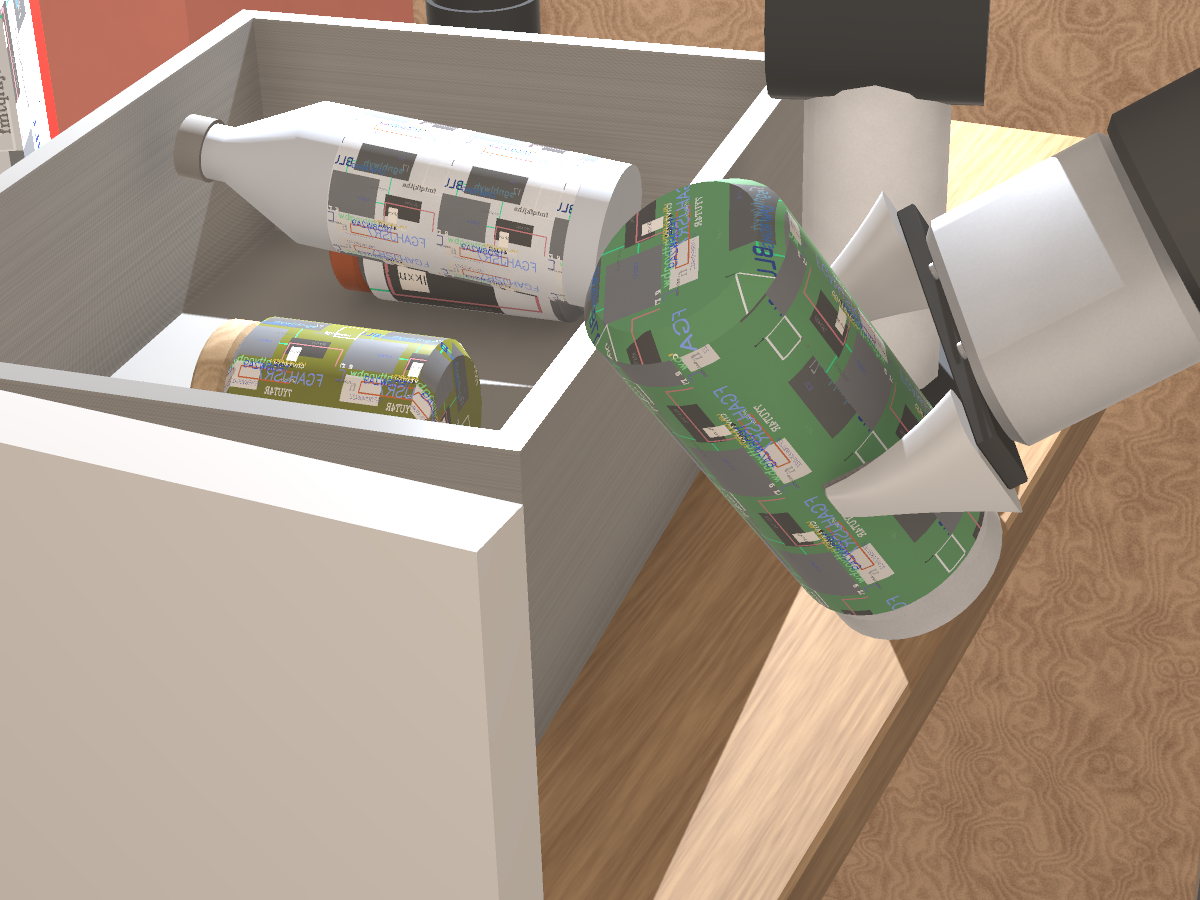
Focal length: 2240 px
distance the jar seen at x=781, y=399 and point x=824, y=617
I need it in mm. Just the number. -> 280
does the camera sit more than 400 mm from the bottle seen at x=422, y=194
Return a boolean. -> true
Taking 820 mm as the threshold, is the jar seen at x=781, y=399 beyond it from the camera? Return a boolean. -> false
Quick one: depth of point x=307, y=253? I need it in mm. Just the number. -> 1167
